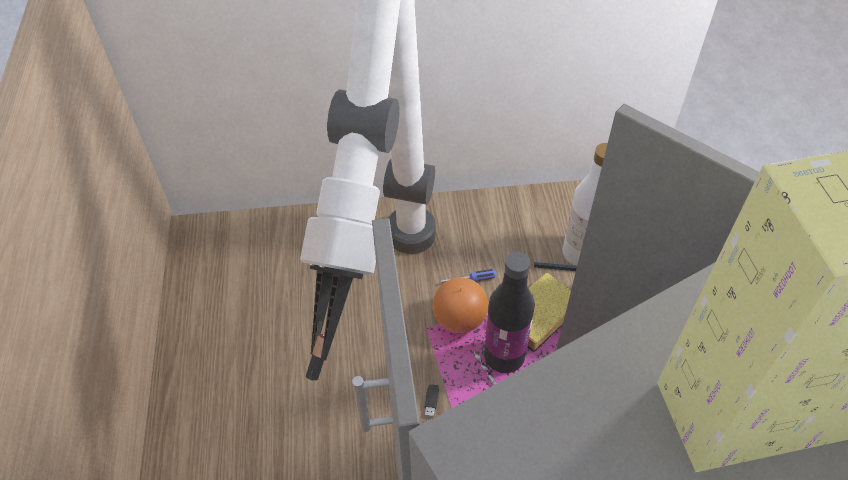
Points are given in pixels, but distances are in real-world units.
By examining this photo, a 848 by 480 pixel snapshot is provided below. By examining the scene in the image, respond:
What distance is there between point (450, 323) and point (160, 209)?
505 millimetres

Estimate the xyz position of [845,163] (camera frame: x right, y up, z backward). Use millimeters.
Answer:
(191, 35, -352)

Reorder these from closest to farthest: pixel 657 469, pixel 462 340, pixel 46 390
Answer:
1. pixel 657 469
2. pixel 46 390
3. pixel 462 340

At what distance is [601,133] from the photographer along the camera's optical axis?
1.286 m

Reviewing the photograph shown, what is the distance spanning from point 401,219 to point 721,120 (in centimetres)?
174.5

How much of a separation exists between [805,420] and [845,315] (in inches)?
5.06

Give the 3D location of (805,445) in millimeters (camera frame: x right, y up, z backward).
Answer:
(239, -129, -487)

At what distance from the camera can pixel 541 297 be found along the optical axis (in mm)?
1157

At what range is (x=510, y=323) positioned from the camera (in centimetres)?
100.6

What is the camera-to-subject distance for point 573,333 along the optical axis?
0.964m

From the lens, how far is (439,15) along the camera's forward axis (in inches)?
42.04

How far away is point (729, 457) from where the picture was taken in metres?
0.474

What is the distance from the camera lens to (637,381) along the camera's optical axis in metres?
0.523

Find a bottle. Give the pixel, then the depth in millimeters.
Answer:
(510, 317), 1000 millimeters

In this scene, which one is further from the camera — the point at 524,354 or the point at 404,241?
the point at 404,241

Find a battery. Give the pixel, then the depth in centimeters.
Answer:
[316,360], 83.7 centimeters

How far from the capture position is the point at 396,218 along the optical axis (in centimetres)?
122.9

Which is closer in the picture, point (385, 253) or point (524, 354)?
point (385, 253)

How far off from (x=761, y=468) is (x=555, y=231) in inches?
31.51
